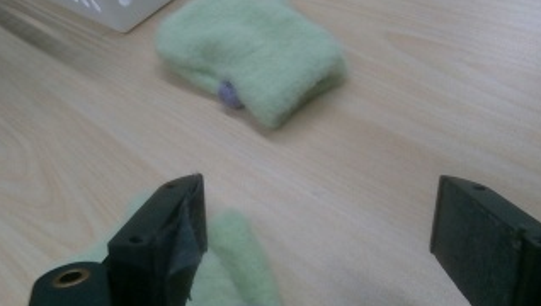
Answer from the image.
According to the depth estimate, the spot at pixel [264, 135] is 19.1 centimeters from the camera.
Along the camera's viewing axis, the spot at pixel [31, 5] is 33.0 centimeters out.
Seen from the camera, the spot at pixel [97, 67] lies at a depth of 25.6 centimeters.
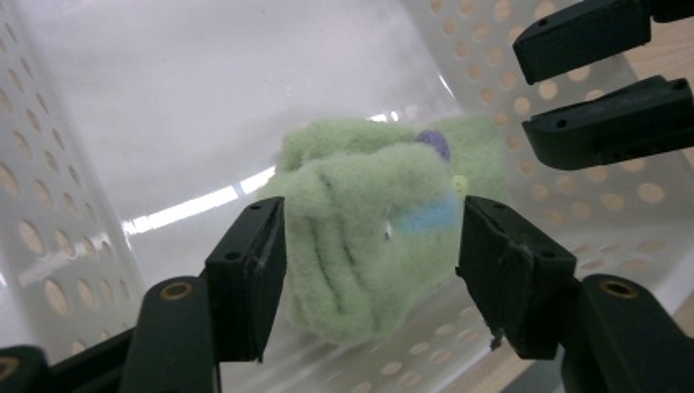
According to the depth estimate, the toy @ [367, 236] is 12.2 centimeters from the camera.
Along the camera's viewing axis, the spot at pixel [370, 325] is 12.3 centimeters out.
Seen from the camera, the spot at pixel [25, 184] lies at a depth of 9.3 centimeters.
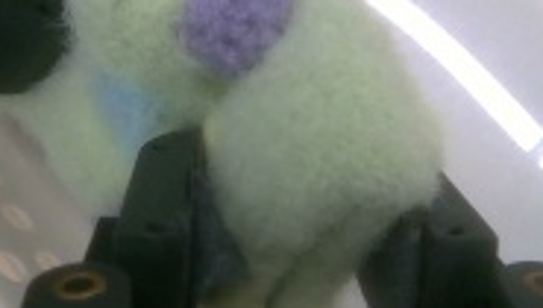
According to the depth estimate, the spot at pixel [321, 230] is 8.0 centimeters from the camera.
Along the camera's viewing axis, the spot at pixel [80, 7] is 9.4 centimeters out.
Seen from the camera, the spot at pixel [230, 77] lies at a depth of 8.7 centimeters.
